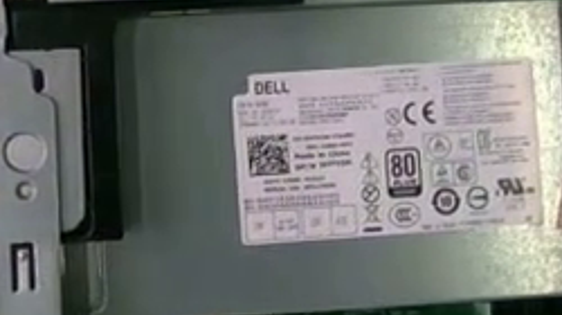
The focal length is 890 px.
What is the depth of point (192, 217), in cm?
22.2
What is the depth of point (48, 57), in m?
0.210
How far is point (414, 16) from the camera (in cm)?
22.5
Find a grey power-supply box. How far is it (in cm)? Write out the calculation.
Location: (347, 156)
Opposite edges: (327, 5), (347, 306)
Size in pixels = sqrt((347 - 327)**2 + (306 - 5)**2) = 302 px
True size ~ 7.6 cm
Distance = focal length * true size / size in pixels = 890 * 7.6 / 302 = 22.4 cm
